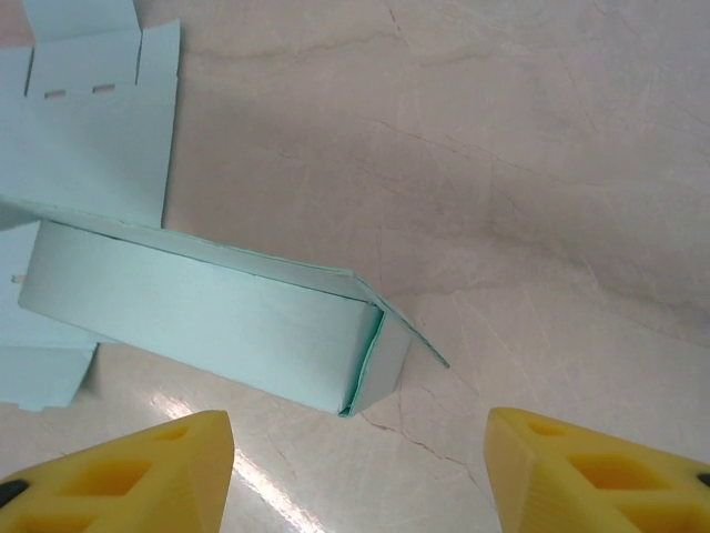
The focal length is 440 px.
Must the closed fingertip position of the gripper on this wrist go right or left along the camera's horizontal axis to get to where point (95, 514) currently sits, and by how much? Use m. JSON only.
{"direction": "left", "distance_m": 0.035}

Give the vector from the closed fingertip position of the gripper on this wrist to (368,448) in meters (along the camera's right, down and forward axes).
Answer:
(0.009, 0.063, 0.143)

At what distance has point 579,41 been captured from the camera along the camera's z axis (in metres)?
0.251

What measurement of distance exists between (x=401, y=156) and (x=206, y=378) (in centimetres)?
17.9

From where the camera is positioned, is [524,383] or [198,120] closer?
[524,383]

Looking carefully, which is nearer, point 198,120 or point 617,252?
point 617,252

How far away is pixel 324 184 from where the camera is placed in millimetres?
271

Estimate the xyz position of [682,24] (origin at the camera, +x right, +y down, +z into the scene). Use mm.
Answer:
(184, -134, 239)

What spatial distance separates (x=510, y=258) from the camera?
0.237 m

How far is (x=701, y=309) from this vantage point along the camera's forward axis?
0.697 ft

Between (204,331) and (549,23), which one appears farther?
(549,23)

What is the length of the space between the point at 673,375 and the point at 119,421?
31.3cm

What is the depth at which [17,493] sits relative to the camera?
0.061m

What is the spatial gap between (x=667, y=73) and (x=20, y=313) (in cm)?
43.1

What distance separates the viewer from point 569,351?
222 millimetres

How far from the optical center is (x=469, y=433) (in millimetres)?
226

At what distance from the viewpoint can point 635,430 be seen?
20.9 cm

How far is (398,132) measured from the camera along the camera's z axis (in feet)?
0.873

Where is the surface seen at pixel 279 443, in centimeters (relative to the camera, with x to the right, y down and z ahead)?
(-4.0, 10.0, 24.8)

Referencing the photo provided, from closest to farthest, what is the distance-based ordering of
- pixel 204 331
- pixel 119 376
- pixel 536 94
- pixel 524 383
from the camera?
pixel 204 331 < pixel 524 383 < pixel 536 94 < pixel 119 376

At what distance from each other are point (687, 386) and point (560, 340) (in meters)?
0.059

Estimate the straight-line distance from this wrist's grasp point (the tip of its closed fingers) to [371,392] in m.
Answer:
0.079

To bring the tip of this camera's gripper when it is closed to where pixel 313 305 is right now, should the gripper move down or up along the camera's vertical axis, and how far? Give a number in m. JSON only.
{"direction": "up", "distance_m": 0.022}

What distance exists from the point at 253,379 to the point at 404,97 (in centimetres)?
19.9

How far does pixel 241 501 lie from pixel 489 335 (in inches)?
6.61

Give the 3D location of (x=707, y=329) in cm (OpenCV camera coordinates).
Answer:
(17.4, 3.0, 21.0)

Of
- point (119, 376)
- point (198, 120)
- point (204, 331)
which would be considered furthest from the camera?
point (198, 120)
